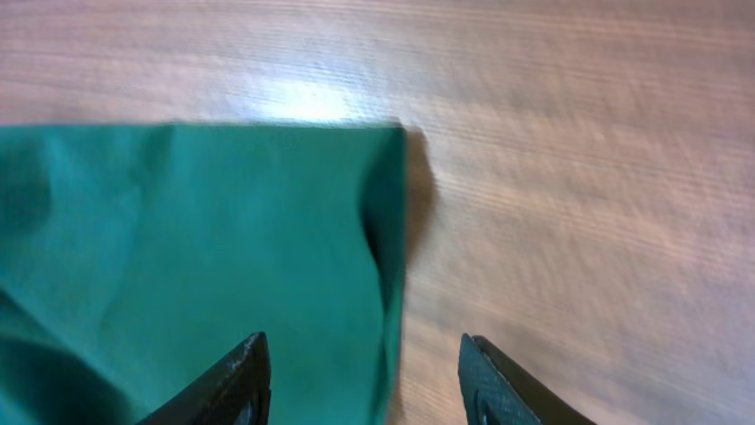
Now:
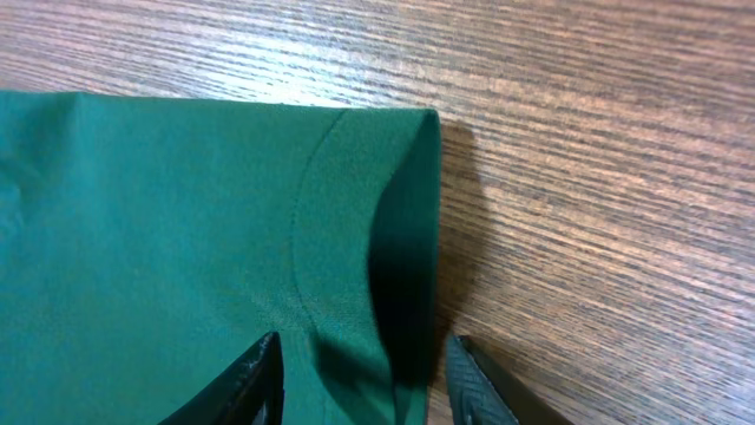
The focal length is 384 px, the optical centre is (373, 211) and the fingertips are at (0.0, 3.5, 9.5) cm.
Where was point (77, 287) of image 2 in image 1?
[181, 252]
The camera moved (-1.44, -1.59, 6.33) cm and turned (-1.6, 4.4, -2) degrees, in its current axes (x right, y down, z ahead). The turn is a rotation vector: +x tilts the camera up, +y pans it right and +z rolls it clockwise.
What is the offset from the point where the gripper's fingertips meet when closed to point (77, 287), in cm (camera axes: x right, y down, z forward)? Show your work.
In image 1: (181, 252)
Lens distortion: small
With the camera's turn undone = (181, 252) rotated by (1.6, -4.4, 2) degrees = (142, 235)
Parallax in x = 142 − 77 = 65 px
Pixels from centre = 142 − 373 = -231 px
Depth = (focal length × move right − pixels from centre × move ahead) / parallax = (384 × (-1.44) − (-231) × 6.33) / 65 = (-552.96 − (-1462.23)) / 65 = 909.27 / 65 = 14.0 cm
Right of the camera ≈ -11.0 cm
Down from the camera ≈ 2.8 cm
From the fingertips = (right, down, depth) − fingertips = (-11.0, 2.8, 14.0) − (0.0, 3.5, 9.5) = (-11.0, -0.7, 4.5) cm
Would closing now pinch that exact spot? no
